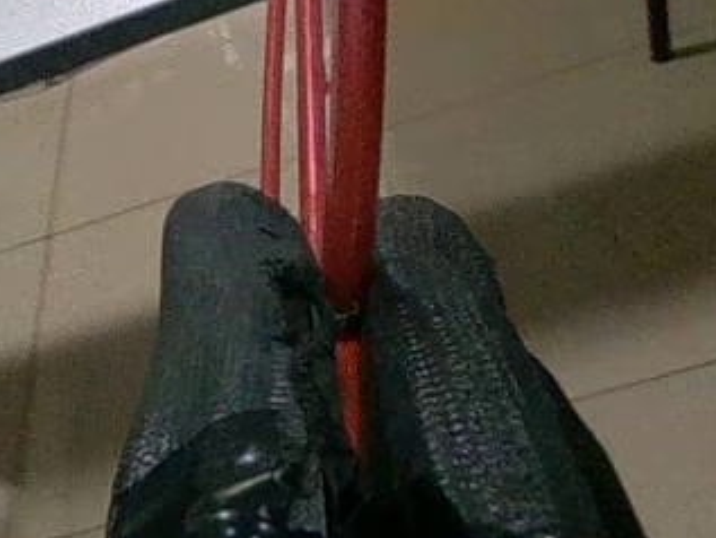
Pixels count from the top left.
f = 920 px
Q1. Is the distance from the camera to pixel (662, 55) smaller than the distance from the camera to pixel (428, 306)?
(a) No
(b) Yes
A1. a

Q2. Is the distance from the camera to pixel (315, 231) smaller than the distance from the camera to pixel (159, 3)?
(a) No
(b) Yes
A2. b

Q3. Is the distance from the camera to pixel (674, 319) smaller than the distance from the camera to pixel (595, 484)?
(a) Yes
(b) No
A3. b

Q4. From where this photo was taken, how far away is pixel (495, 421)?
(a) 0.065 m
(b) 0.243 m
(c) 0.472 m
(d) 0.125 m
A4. a

